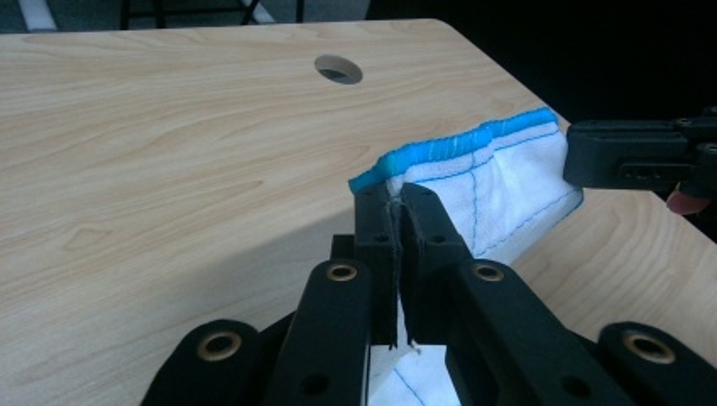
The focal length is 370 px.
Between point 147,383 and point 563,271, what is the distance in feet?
0.928

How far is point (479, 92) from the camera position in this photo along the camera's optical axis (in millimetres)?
428

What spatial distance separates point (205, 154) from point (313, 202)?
3.17 inches

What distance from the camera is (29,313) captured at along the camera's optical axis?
0.164 m

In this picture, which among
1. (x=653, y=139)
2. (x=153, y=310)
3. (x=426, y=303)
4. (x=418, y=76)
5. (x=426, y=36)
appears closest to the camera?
(x=426, y=303)

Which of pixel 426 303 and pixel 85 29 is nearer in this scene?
pixel 426 303

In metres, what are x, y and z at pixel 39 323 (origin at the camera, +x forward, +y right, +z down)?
(0.162, -0.142, 0.054)

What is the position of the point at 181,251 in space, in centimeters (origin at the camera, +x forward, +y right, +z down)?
(20.3, -9.8, 2.6)

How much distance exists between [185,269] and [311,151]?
128 millimetres

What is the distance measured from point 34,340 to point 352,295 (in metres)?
0.173

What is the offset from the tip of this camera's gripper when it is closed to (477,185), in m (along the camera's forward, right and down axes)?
(0.011, 0.031, -0.014)

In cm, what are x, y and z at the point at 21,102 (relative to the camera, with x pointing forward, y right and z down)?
(23.2, -21.5, -6.4)

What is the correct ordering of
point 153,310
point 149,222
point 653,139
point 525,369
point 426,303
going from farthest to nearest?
point 149,222, point 153,310, point 653,139, point 426,303, point 525,369

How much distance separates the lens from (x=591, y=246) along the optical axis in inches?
12.37

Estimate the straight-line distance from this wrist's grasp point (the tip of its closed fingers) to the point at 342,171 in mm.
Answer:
171

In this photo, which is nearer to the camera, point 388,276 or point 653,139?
point 388,276

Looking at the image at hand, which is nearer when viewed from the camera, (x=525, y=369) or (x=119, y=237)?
(x=525, y=369)

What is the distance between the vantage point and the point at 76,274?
0.587ft

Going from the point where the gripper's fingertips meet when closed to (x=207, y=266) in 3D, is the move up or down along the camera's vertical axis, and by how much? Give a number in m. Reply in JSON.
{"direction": "down", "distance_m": 0.027}

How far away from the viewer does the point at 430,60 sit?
0.442 metres

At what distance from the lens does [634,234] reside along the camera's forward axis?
1.134ft

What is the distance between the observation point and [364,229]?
0.085 metres

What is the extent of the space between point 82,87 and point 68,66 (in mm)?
25

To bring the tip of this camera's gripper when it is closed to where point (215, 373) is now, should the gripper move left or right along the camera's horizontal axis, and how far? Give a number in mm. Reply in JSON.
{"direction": "left", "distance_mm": 30}

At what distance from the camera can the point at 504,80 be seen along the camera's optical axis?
471mm

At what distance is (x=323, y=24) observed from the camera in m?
0.416

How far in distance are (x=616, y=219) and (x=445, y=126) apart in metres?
0.187
